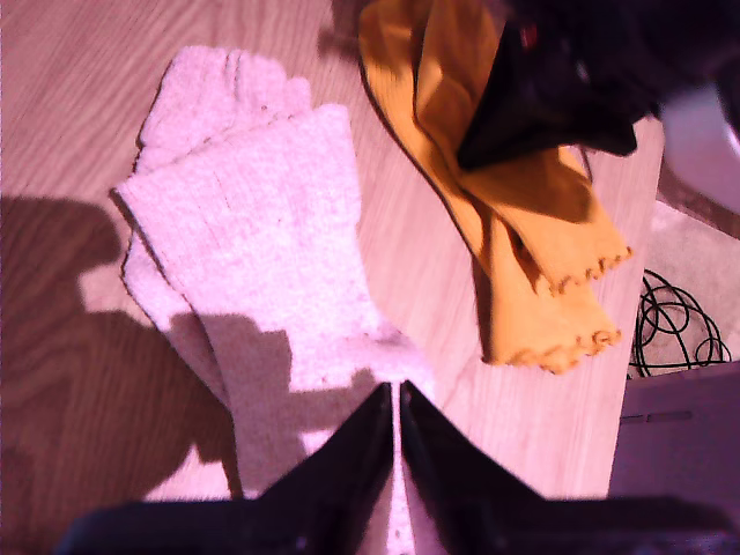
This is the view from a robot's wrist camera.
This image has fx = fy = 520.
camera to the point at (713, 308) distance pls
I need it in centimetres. 149.0 cm.
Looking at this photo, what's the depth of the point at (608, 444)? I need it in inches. 11.5 in.
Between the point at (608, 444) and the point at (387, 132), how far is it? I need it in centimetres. 21.1 cm.
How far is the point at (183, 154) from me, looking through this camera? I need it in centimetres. 22.8 cm.
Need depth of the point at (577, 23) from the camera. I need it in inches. 7.8 in.
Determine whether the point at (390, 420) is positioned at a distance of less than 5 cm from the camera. No.
